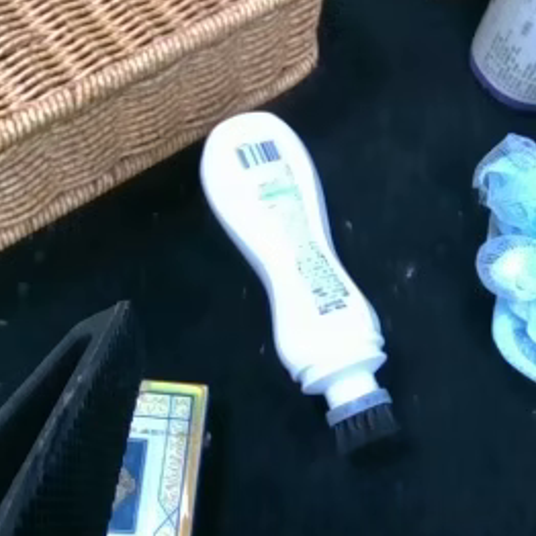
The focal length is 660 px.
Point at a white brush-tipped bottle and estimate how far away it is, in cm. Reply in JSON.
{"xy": [258, 172], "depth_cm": 27.3}
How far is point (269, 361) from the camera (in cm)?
28.5
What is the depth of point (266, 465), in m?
0.270
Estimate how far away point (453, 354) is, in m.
0.298
